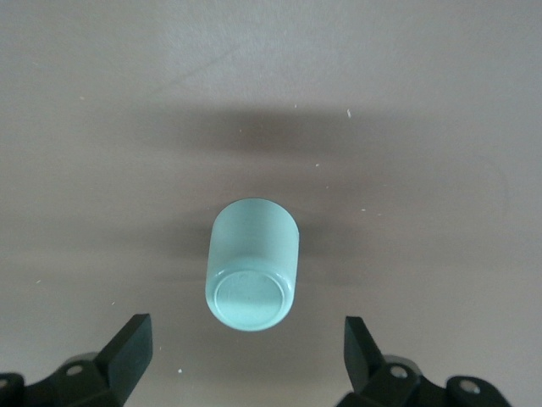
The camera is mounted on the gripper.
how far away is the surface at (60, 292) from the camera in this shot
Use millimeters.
Roughly 300 millimeters.
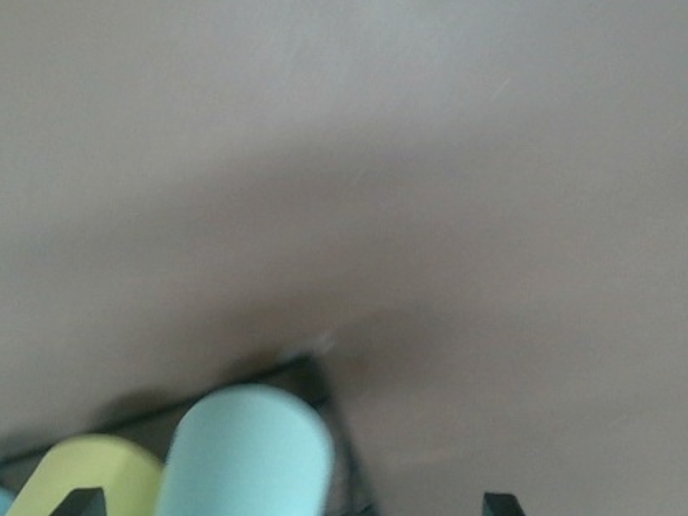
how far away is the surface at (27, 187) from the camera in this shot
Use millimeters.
Roughly 344 millimeters.
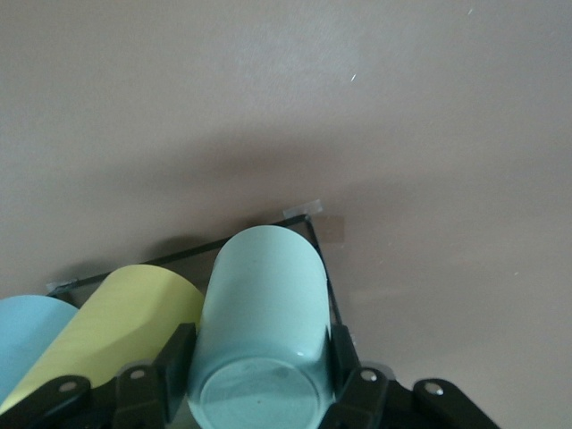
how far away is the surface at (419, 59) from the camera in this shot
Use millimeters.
Roughly 244 millimeters.
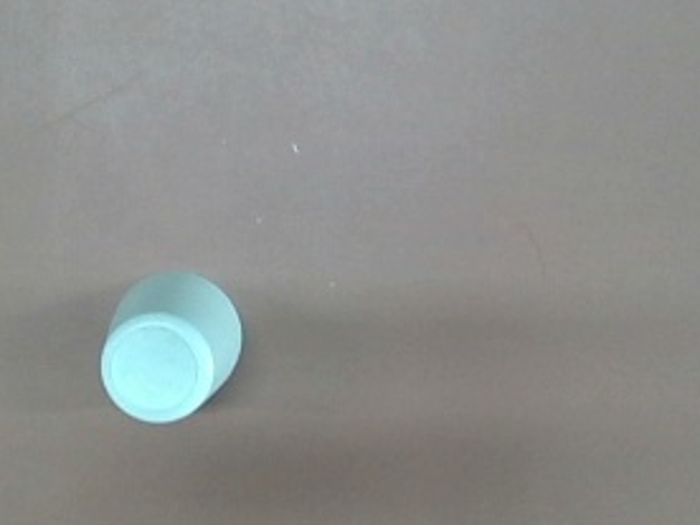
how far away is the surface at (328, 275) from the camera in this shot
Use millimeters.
Roughly 563 millimeters.
